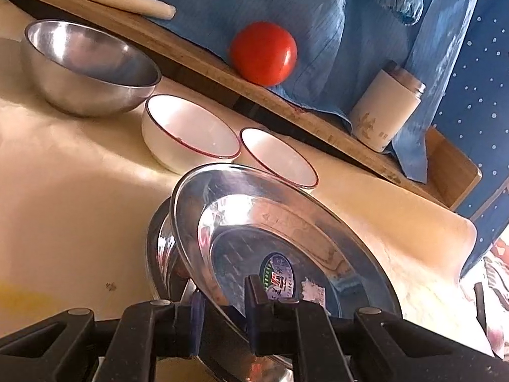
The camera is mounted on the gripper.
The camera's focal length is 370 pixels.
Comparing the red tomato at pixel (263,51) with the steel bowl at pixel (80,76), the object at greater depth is the red tomato.
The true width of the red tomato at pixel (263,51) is 7.0 centimetres.
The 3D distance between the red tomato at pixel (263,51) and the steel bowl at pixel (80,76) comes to 19.6 centimetres.
